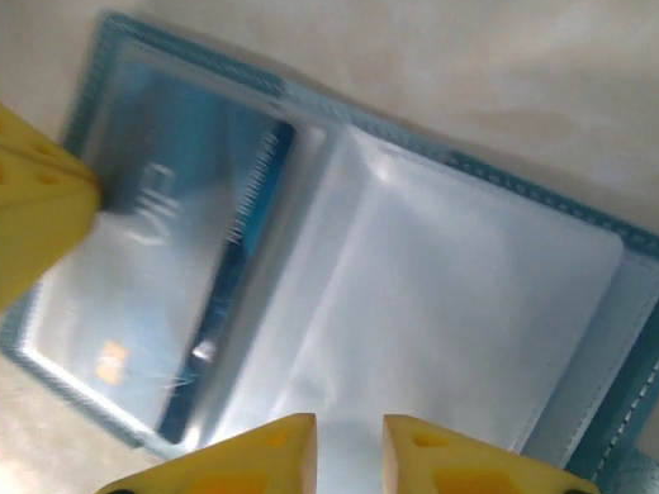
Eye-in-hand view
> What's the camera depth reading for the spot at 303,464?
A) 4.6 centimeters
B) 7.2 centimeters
B) 7.2 centimeters
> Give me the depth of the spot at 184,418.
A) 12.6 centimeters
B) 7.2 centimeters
A) 12.6 centimeters
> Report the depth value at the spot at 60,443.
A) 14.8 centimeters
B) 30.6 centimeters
A) 14.8 centimeters
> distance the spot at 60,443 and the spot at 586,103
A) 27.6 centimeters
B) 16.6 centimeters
B) 16.6 centimeters
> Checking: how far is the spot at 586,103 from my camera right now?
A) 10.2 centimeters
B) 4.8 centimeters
A) 10.2 centimeters
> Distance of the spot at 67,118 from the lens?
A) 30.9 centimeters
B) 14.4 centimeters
B) 14.4 centimeters
